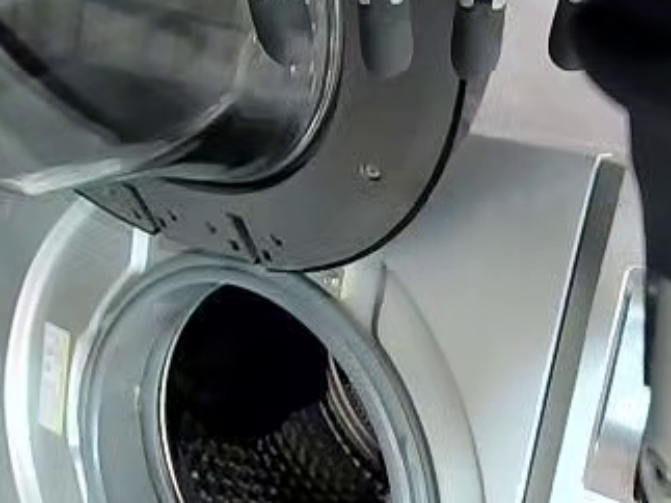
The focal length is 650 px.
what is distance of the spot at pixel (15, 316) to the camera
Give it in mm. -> 649 millimetres
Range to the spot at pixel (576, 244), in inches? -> 13.6 inches
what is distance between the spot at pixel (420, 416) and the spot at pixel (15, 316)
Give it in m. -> 0.401 metres
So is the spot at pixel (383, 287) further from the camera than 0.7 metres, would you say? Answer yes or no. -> no
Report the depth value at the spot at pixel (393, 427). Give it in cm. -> 44.8 centimetres
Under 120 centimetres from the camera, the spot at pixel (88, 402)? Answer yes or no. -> yes
